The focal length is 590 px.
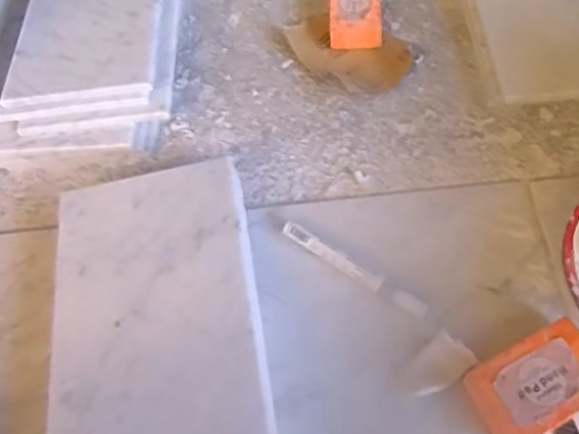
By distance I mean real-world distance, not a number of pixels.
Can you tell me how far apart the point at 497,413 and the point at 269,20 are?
1.619ft

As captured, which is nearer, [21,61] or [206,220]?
[206,220]

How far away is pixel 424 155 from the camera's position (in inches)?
22.48

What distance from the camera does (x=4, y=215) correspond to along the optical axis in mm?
609

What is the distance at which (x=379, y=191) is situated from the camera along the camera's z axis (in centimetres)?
55.8

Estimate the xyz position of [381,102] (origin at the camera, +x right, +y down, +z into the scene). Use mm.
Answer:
(98, -122, 606)

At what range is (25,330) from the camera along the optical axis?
1.749 ft

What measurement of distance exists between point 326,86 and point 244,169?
13.3cm

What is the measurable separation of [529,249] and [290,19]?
1.245ft

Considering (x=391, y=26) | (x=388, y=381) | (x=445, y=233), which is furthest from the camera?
(x=391, y=26)

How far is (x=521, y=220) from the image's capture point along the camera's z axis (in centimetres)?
51.0

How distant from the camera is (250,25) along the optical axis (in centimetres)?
69.4

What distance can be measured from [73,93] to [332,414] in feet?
1.300

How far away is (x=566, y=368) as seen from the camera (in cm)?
42.1

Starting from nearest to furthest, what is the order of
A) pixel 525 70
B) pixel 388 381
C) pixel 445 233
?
1. pixel 388 381
2. pixel 445 233
3. pixel 525 70

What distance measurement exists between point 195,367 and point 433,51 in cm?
41.8

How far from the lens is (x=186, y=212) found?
509 mm

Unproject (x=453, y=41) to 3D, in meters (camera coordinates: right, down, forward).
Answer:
(0.187, -0.200, 0.637)

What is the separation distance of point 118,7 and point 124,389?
410mm

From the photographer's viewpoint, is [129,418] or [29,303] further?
[29,303]

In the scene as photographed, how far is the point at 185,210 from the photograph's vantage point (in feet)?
1.672

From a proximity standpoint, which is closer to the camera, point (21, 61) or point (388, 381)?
point (388, 381)

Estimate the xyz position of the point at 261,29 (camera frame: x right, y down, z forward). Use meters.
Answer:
(-0.033, -0.226, 0.686)
